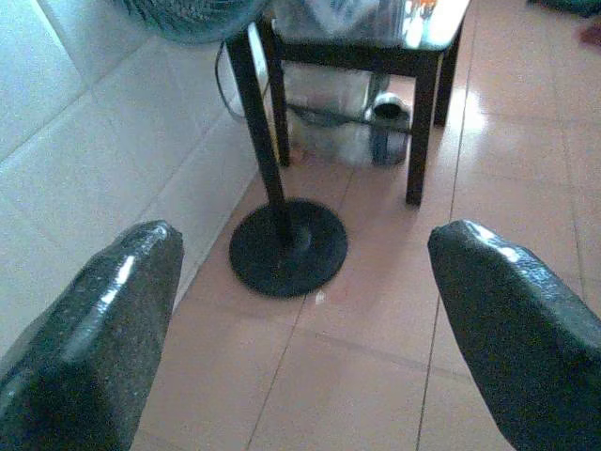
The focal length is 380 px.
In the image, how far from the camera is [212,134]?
0.857 m

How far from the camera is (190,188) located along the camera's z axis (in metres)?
0.826

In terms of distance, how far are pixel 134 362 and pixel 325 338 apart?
0.765m

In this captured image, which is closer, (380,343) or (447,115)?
(380,343)

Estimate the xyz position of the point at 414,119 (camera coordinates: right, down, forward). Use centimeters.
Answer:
(23.4, -20.9, 78.3)

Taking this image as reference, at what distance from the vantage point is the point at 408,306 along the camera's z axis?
0.810 meters

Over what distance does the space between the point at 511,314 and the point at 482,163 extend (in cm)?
106.7

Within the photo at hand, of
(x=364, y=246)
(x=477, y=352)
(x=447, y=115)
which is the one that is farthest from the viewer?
(x=447, y=115)

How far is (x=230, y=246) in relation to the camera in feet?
3.066

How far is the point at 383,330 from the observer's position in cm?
79.1

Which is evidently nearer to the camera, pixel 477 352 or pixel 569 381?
pixel 569 381

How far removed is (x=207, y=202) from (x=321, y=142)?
362 millimetres

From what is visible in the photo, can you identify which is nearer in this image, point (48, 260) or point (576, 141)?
point (48, 260)

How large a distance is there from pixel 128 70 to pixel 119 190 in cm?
19.5

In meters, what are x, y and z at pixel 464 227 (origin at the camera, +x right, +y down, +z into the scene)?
(0.038, 0.002, 0.088)

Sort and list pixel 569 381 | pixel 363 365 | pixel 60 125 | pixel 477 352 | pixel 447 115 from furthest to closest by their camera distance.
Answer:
pixel 447 115
pixel 363 365
pixel 60 125
pixel 477 352
pixel 569 381

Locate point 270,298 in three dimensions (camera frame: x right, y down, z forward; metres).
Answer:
(-0.068, 0.175, 0.861)

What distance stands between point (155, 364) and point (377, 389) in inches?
28.92

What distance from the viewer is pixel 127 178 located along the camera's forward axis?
0.653m

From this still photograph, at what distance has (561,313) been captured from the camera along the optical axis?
0.199 ft

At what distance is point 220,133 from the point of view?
88.4cm

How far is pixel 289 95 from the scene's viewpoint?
3.072 ft

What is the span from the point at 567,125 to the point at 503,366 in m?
1.256
